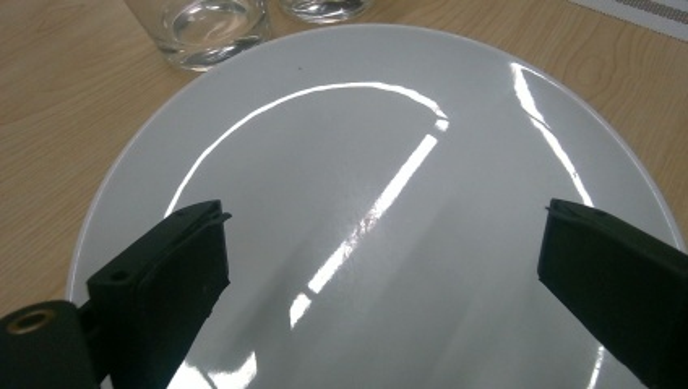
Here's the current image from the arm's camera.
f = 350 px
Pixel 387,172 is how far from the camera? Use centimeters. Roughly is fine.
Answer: 15 cm
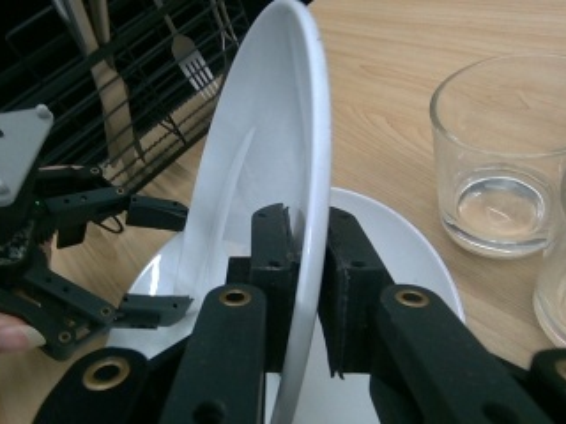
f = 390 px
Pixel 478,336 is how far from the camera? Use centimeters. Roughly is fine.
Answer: 20 cm
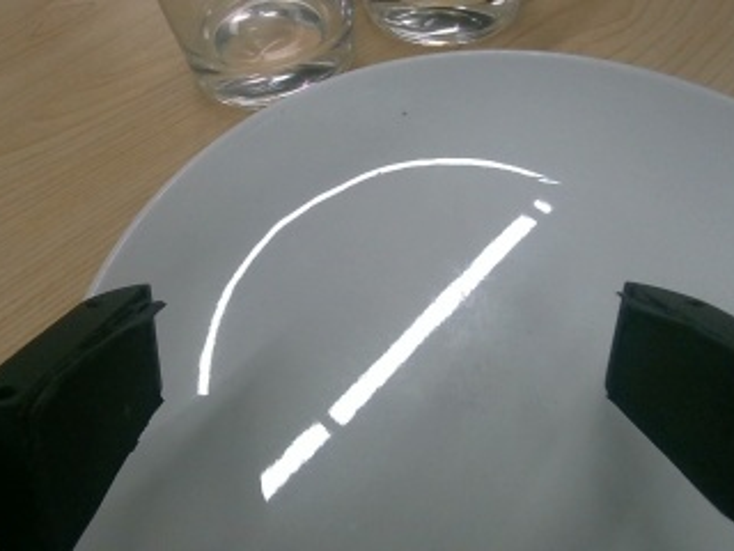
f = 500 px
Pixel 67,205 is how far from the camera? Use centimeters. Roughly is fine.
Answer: 16 cm
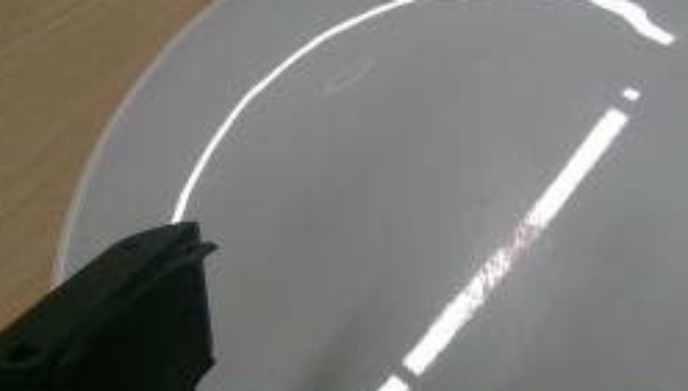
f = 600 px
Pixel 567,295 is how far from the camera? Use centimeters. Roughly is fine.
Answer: 13 cm
